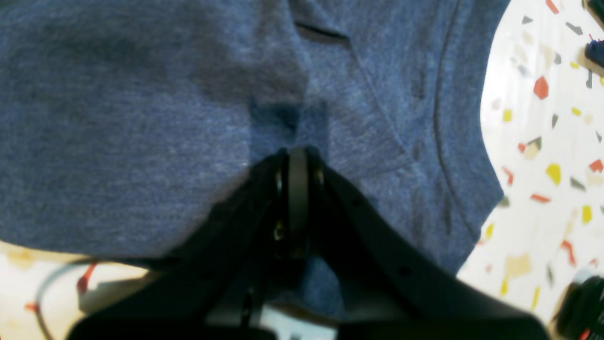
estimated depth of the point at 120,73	0.091m
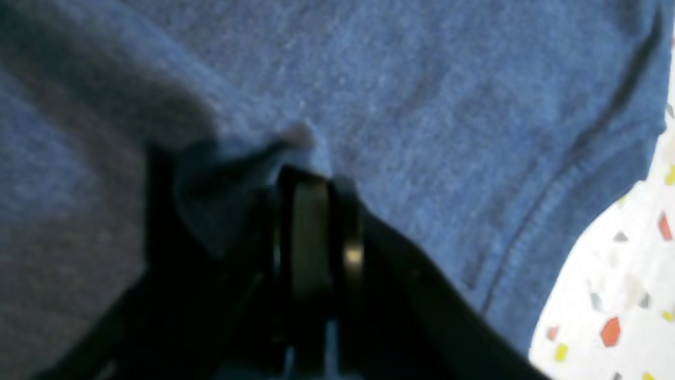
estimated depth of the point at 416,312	0.071m
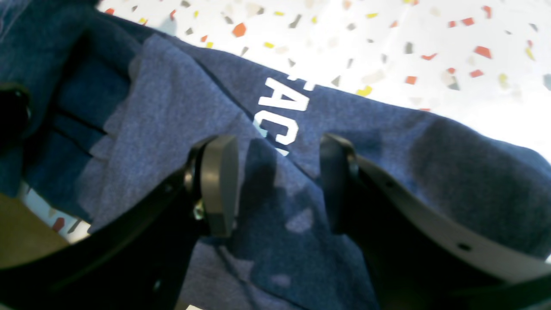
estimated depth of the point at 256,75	0.182m
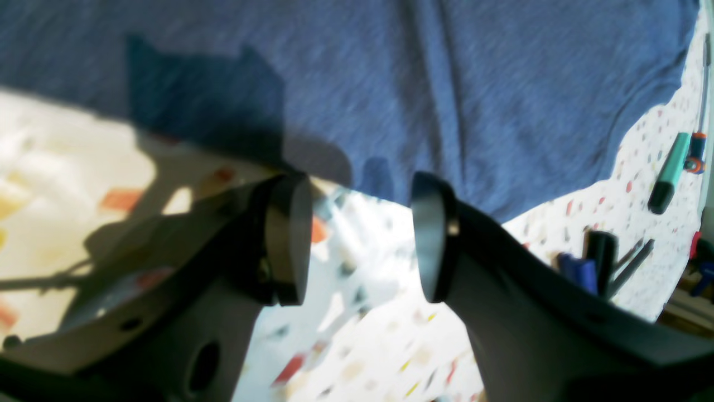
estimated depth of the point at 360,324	0.153m
